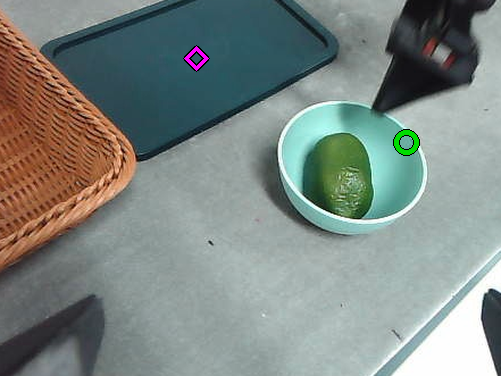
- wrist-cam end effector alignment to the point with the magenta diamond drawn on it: 100 mm to the left, then 6 mm up
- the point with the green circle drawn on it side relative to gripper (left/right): right
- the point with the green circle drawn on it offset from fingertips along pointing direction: 318 mm
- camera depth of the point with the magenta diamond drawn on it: 520 mm
